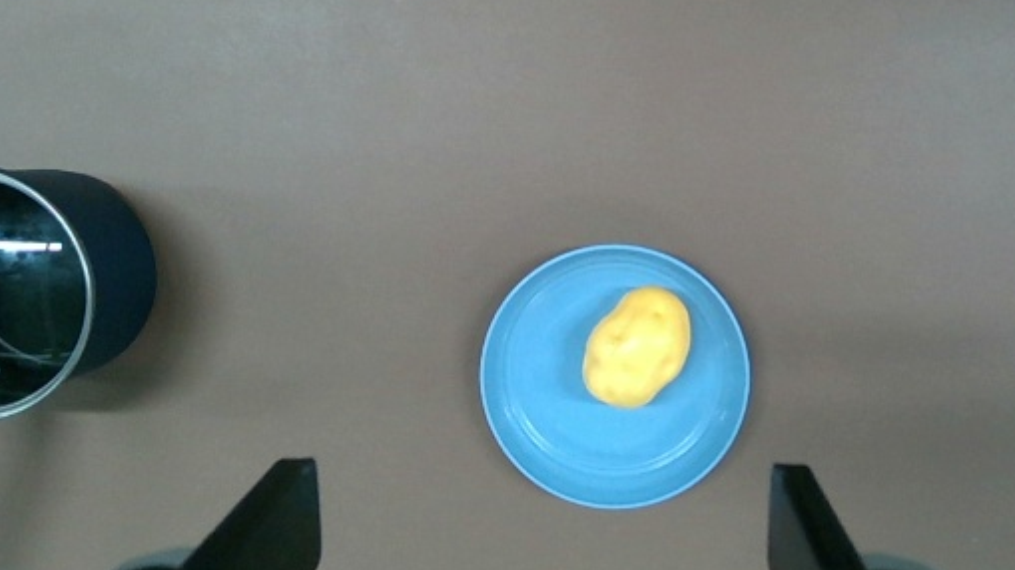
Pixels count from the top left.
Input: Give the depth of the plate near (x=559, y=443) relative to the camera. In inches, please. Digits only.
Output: 23.2
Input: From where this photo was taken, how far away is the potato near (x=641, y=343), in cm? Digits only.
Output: 54.2
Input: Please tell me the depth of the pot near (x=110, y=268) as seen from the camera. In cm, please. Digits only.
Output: 53.0
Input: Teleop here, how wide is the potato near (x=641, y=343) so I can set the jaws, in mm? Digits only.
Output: 65
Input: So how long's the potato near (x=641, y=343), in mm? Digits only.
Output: 92
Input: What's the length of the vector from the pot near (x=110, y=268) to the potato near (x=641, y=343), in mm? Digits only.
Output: 372
